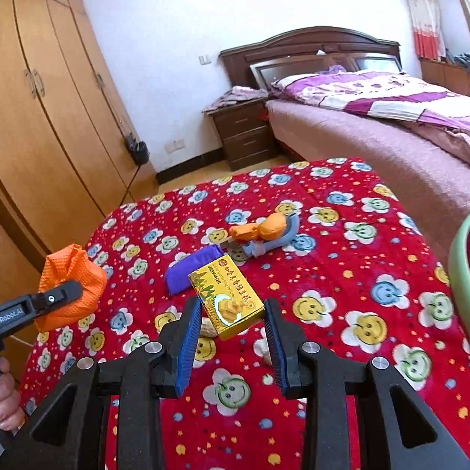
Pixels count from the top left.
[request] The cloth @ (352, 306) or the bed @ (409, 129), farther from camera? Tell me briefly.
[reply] Looks like the bed.
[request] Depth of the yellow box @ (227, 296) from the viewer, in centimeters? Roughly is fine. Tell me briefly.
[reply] Around 12 centimeters.
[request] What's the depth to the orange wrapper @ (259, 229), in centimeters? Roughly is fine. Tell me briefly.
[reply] Somewhere near 24 centimeters.
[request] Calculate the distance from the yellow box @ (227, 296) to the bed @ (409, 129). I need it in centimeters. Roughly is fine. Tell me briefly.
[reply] Around 98 centimeters, point to point.
